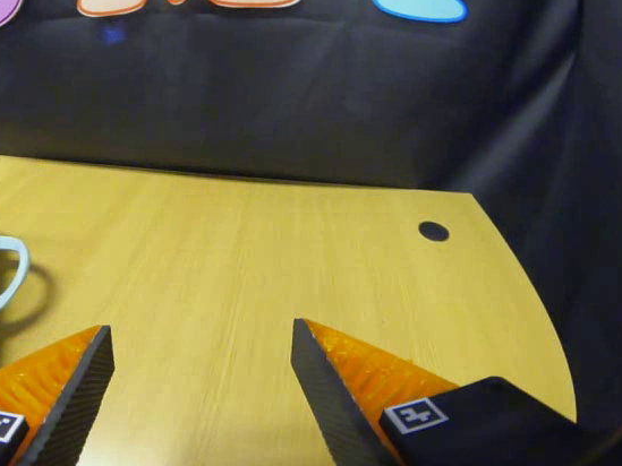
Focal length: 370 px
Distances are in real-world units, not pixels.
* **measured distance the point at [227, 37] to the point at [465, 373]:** 62 cm
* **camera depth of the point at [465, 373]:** 37 cm
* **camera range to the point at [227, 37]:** 48 cm
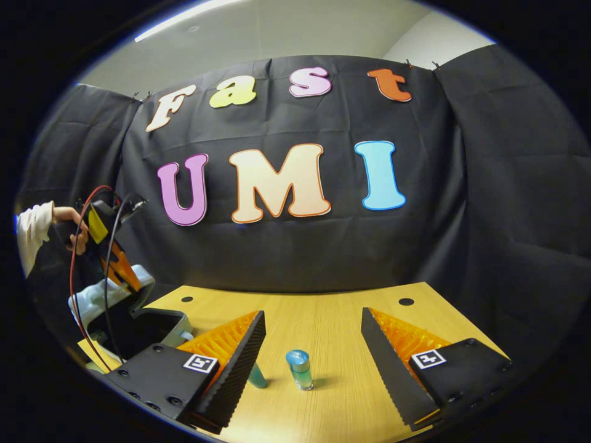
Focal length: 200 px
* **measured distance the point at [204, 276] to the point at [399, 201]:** 88 cm
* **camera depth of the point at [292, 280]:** 74 cm
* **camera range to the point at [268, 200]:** 70 cm
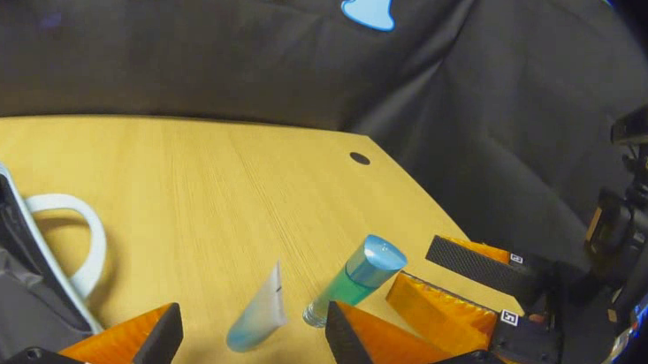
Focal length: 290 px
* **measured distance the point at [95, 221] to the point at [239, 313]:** 17 cm
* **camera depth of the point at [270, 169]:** 48 cm
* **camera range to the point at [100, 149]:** 35 cm
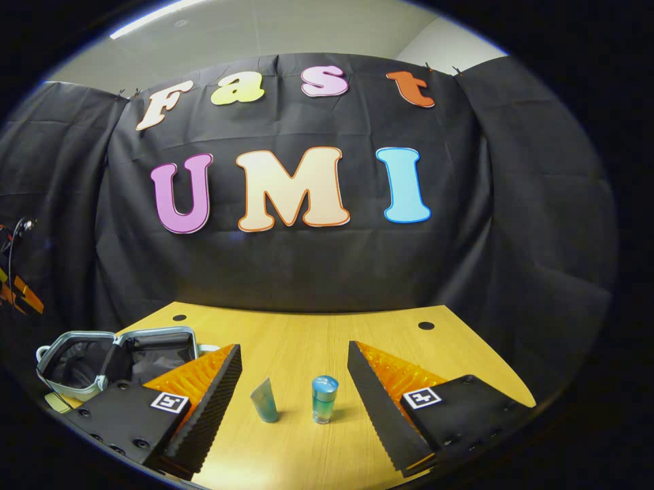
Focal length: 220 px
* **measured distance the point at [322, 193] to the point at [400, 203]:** 26 cm
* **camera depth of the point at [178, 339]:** 44 cm
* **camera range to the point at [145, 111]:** 63 cm
